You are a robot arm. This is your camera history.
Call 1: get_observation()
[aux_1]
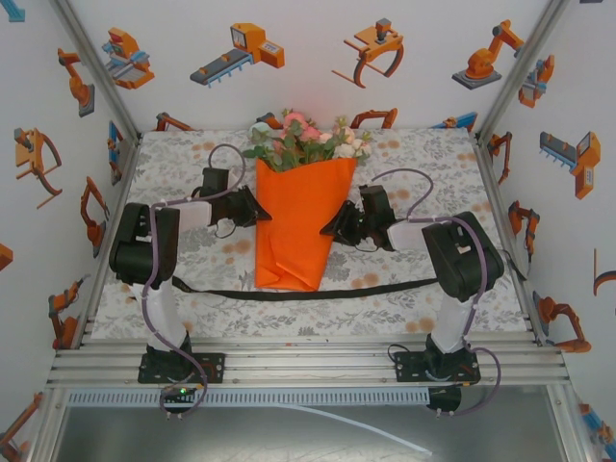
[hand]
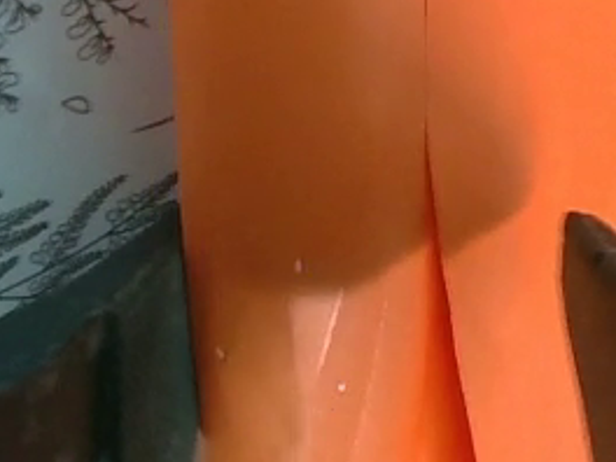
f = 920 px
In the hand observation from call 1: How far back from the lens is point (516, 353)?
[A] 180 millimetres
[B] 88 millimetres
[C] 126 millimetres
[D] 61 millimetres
[A]
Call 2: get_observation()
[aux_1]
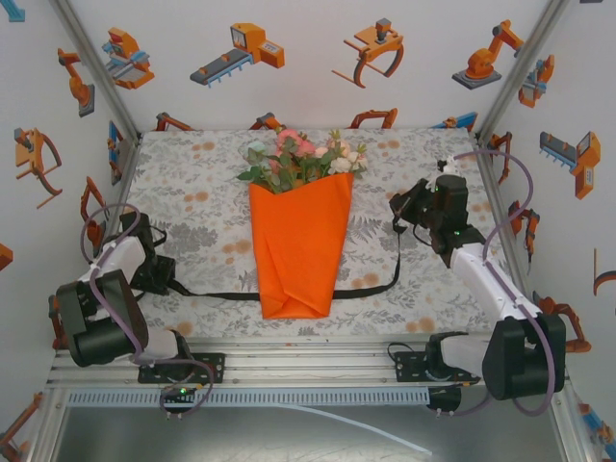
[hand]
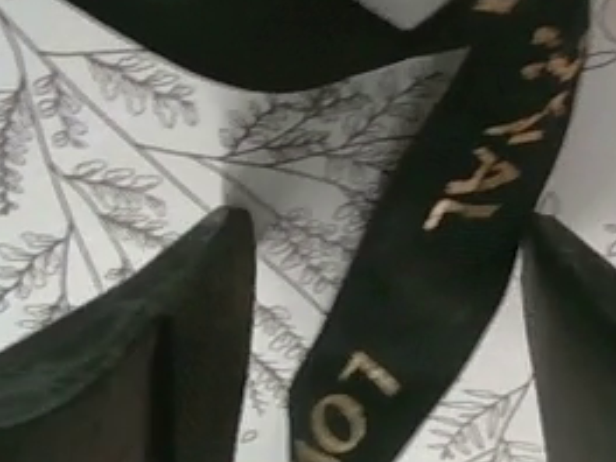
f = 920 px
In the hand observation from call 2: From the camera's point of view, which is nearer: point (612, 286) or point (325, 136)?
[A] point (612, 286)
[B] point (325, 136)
[A]
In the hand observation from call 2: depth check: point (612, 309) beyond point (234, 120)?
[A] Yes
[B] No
[B]
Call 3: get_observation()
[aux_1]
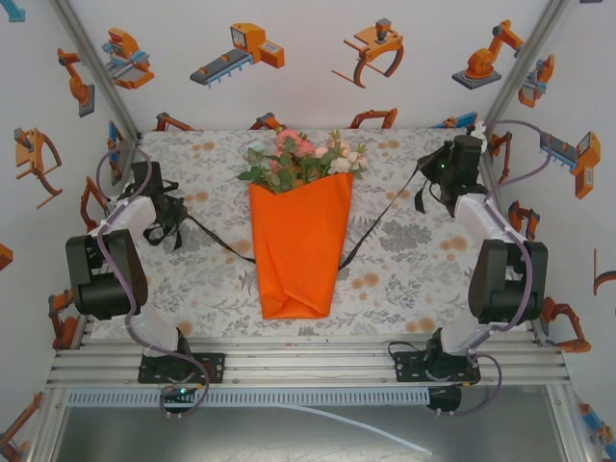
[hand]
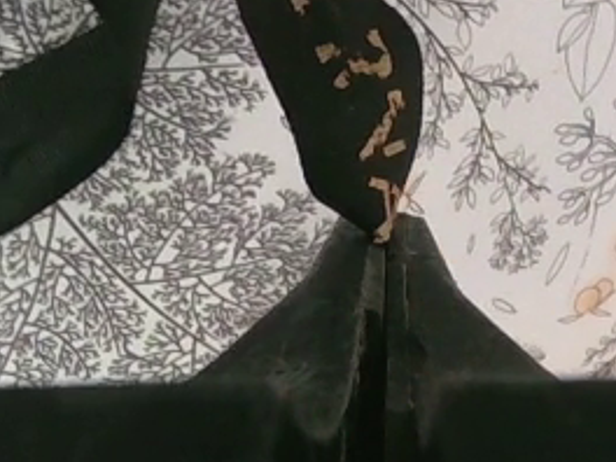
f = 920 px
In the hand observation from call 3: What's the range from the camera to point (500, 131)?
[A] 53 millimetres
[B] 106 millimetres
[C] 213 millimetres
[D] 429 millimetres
[C]
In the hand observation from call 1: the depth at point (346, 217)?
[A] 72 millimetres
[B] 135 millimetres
[B]
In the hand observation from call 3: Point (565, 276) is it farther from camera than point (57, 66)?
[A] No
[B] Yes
[B]
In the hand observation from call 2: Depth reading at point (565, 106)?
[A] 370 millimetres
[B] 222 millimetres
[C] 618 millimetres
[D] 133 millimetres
[D]
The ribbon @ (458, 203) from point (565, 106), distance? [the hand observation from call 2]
23 millimetres
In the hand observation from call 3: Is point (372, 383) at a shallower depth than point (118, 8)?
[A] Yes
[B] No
[A]
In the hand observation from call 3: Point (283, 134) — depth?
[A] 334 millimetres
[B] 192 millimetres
[B]
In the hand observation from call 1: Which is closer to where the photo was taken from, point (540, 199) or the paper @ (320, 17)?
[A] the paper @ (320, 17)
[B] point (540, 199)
[A]
